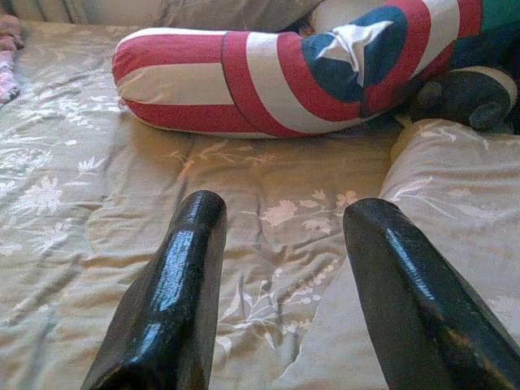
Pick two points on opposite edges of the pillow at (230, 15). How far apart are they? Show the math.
Real size ≈ 49.0 cm
Edges: (160, 15), (304, 15)
Size in pixels = 304 - 160 = 144 px
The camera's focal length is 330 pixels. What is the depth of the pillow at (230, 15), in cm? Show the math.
Distance = focal length × real size / size in pixels = 330 × 49.0 / 144 = 112.3 cm
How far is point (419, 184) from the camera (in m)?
0.50
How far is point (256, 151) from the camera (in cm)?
68.6
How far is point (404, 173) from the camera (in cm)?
54.2
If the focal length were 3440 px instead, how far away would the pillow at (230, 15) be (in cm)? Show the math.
Distance = focal length × real size / size in pixels = 3440 × 49.0 / 144 = 1170.6 cm
